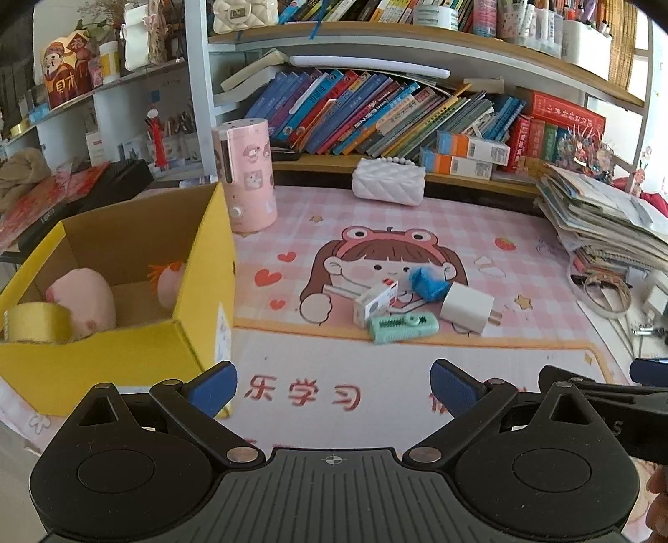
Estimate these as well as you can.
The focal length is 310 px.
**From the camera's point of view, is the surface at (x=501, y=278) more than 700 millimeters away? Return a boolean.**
False

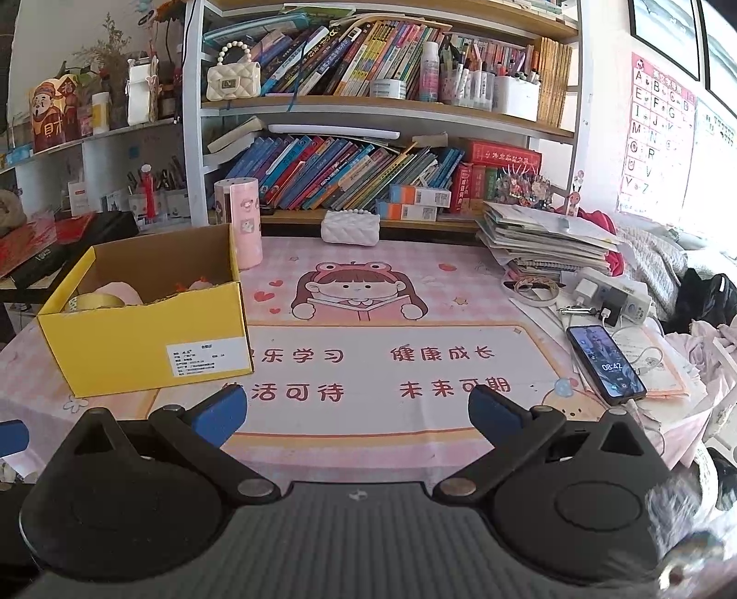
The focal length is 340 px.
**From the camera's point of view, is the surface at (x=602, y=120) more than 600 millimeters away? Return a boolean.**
True

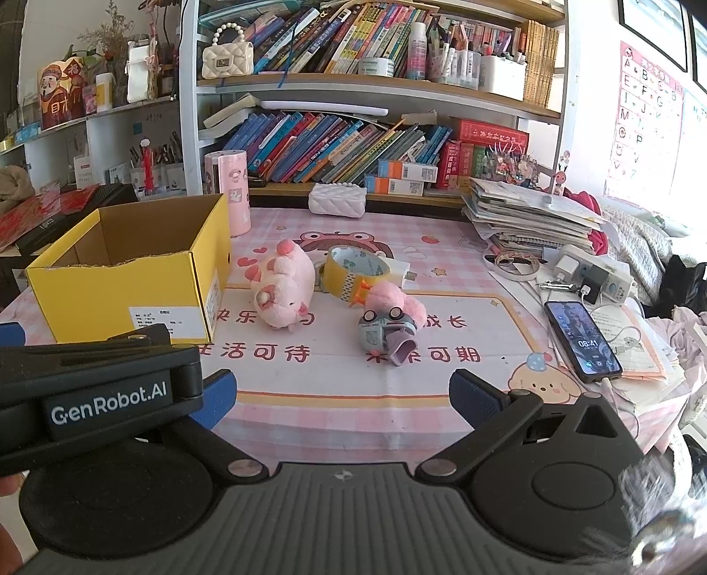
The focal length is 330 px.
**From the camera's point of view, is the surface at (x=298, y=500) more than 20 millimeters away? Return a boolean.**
True

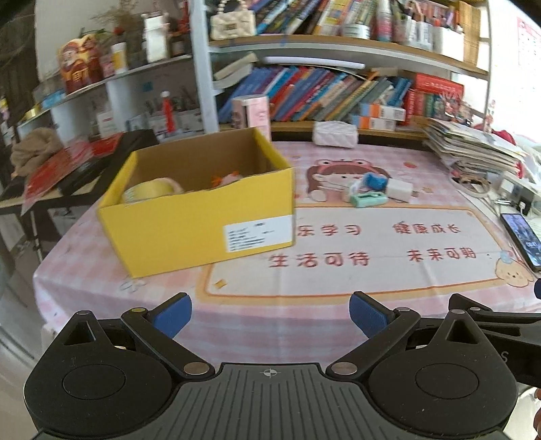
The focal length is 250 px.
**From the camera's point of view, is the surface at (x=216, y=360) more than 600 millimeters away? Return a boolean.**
False

